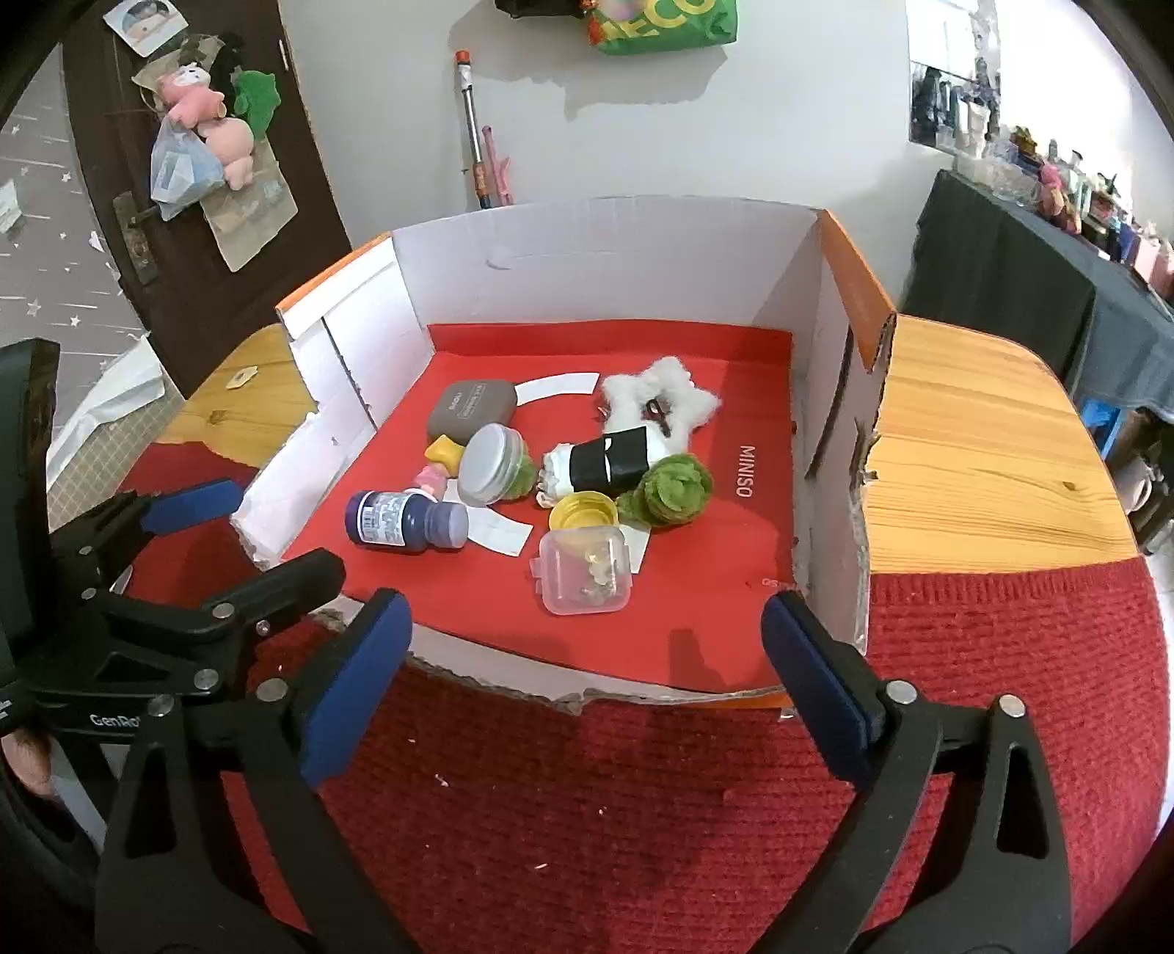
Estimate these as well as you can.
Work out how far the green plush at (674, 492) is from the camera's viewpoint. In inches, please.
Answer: 6.9 in.
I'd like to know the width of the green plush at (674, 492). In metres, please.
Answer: 0.035 m.
